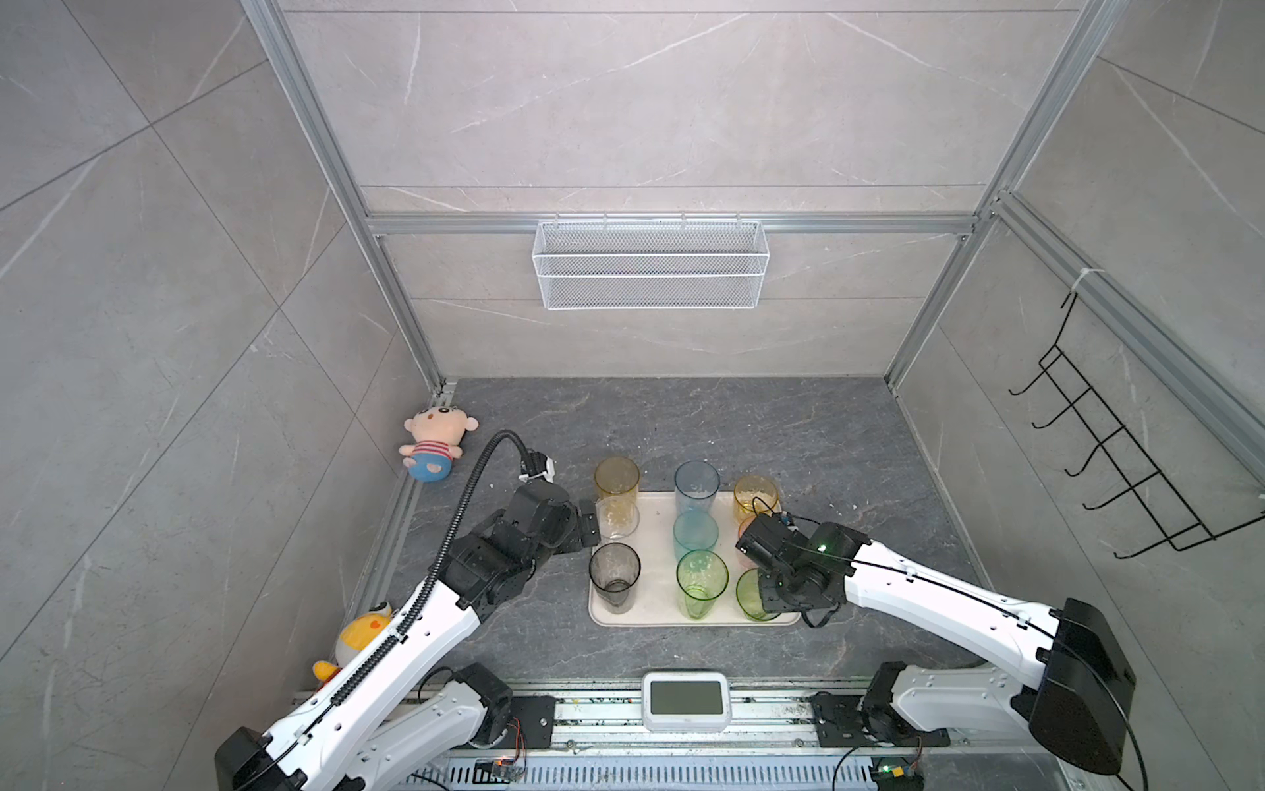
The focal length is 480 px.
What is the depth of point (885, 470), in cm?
106.6
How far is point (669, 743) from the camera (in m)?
0.741
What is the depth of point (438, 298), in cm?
109.2
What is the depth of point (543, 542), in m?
0.606
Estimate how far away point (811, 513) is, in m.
0.995
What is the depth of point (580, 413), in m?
1.170
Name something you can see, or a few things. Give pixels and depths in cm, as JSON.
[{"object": "dark grey smoked glass", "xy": [621, 562], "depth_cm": 76.7}, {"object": "tall green glass", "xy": [696, 579], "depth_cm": 76.2}, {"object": "teal glass", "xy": [692, 530], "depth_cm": 96.3}, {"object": "white digital timer display", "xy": [675, 701], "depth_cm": 73.2}, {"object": "white wire mesh basket", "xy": [721, 269], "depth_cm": 90.5}, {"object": "pink bear plush toy", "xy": [438, 432], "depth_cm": 103.8}]
